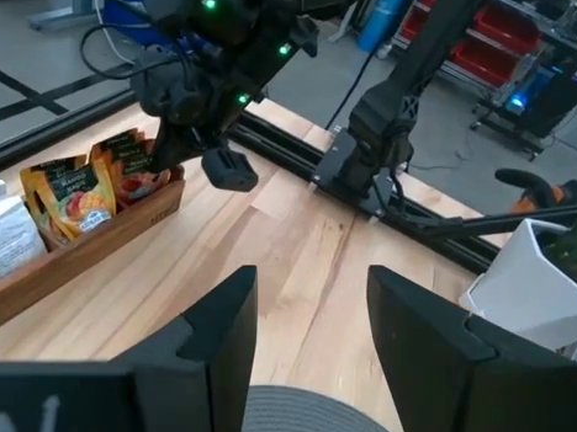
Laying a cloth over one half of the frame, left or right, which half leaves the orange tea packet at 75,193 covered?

left

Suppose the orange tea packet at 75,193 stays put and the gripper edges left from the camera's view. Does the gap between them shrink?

yes

